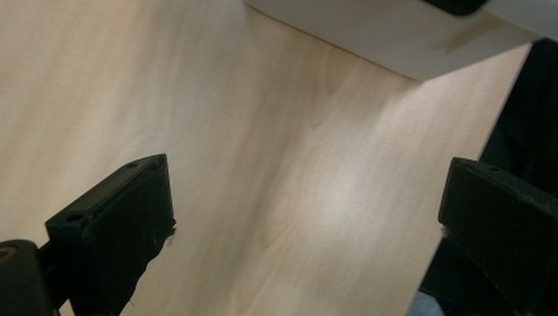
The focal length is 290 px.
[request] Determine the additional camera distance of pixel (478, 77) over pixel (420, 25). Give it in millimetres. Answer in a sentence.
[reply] The distance from the camera to pixel (478, 77) minus the distance to pixel (420, 25) comes out to 75 millimeters.
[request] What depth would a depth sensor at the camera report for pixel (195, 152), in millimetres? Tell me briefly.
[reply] In camera coordinates, pixel (195, 152) has a depth of 220 millimeters.
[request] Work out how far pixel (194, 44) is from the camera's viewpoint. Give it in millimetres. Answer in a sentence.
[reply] From the look of it, pixel (194, 44) is 216 millimeters from the camera.
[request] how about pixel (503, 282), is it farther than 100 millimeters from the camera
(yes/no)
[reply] no
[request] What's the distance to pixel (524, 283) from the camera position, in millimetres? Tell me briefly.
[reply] Measured from the camera, pixel (524, 283) is 65 millimeters away.
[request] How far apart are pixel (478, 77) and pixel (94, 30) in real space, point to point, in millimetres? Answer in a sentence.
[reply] The segment joining pixel (478, 77) and pixel (94, 30) has a length of 295 millimeters.
